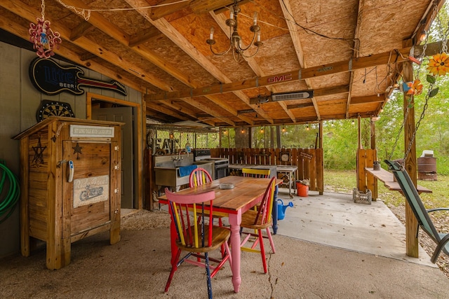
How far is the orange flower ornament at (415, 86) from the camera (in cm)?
231.4
